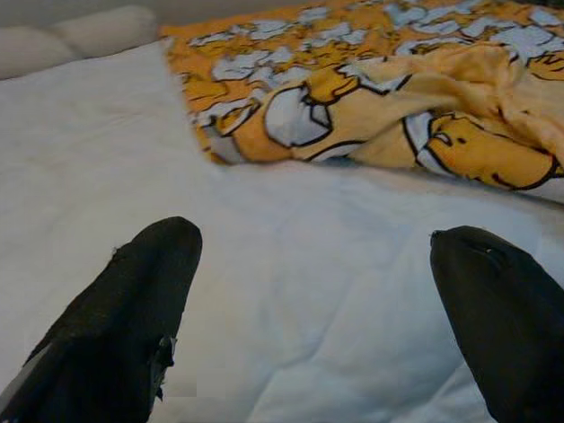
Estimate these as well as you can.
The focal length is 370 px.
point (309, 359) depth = 0.31 m
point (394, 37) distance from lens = 0.84 m
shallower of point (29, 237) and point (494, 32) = point (29, 237)
